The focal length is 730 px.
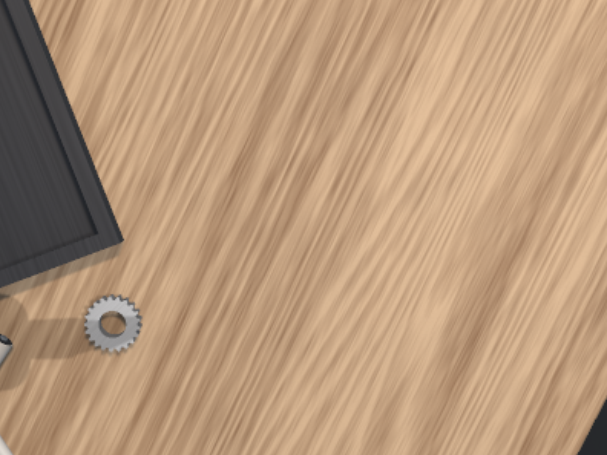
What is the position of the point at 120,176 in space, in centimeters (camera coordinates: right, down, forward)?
(-8.4, -2.3, 33.3)

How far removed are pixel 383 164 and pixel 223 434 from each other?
0.150m

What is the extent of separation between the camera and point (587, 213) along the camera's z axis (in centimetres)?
35.9

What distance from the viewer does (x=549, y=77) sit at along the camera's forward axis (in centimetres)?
35.2

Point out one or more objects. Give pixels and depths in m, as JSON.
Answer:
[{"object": "gear", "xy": [101, 333], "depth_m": 0.330}]

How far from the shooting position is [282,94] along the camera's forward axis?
13.35 inches

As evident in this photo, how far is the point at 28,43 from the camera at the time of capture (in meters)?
0.311

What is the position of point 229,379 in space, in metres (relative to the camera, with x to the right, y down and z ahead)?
(-0.036, 0.073, 0.346)

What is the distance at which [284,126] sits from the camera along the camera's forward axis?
340 millimetres

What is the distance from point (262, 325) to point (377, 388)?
6.4 centimetres

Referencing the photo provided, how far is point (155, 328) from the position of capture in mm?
340

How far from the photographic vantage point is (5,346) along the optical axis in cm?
32.4

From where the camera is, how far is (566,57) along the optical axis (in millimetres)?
353
